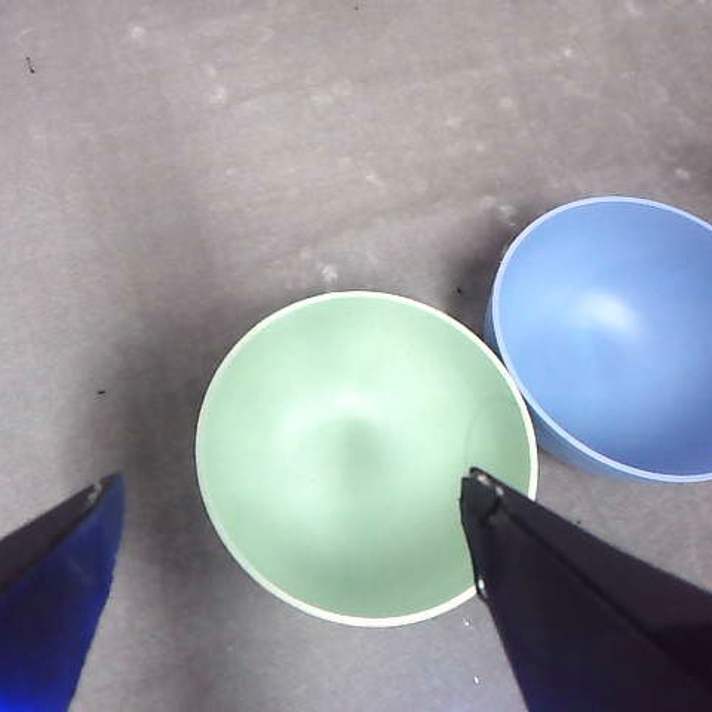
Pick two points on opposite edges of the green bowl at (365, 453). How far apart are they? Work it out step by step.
Actual span ≈ 15.2 cm
Edges: (274, 596), (448, 316)
Apparent span = sqrt((448 - 274)^2 + (596 - 316)^2) = 330 px
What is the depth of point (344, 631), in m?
0.340
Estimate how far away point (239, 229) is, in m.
0.433
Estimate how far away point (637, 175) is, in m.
0.456
